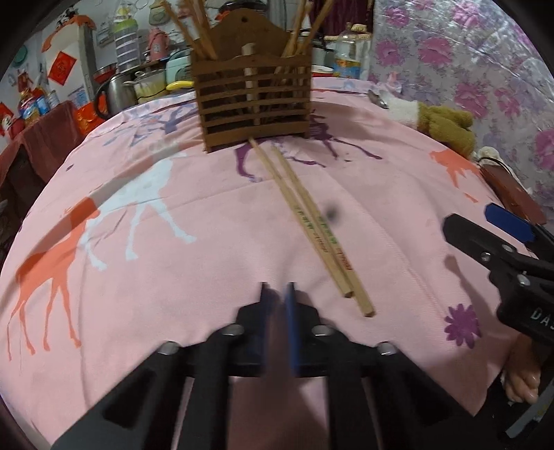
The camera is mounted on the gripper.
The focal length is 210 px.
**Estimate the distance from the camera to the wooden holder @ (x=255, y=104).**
22.0 centimetres

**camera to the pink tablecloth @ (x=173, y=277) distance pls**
13.3 centimetres

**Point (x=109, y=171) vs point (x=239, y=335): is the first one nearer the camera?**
no

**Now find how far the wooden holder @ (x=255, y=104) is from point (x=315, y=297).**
22.3 centimetres

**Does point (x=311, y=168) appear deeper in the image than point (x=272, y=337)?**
yes

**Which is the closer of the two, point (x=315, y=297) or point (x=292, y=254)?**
point (x=315, y=297)

